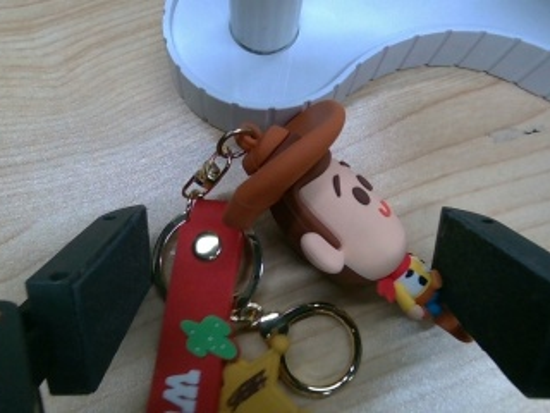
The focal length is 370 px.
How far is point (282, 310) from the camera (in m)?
0.102
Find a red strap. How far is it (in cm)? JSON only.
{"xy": [188, 374], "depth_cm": 8.5}
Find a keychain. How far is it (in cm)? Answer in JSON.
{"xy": [341, 224], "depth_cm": 8.2}
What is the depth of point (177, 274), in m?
0.088
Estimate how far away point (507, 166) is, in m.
0.116
